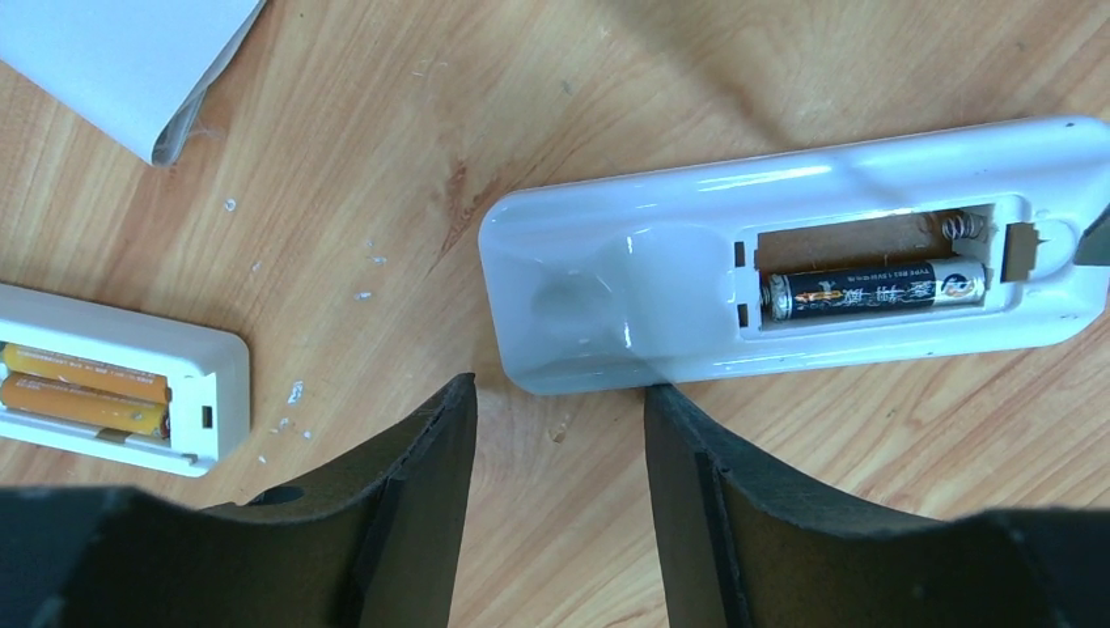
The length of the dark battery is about 4.4 cm.
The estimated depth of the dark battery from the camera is 11.7 cm.
